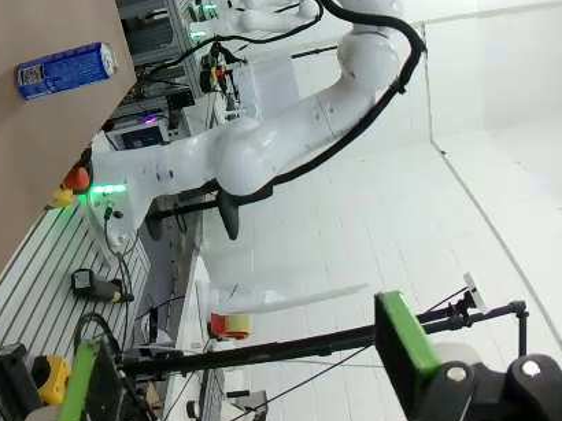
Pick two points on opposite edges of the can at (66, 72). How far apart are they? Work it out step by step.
Physical size ≈ 5.2 cm
Edges: (61, 53), (71, 89)
Size in pixels = sqrt((71 - 61)^2 + (89 - 53)^2) = 37 px
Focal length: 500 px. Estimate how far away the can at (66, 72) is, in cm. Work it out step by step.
Depth = focal length * physical size / size in pixels = 500 * 5.2 / 37 = 70.3 cm
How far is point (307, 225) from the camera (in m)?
4.102
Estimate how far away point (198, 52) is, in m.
2.740
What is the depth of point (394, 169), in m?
4.472
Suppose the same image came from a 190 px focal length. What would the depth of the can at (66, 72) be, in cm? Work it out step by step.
Depth = focal length * physical size / size in pixels = 190 * 5.2 / 37 = 26.7 cm
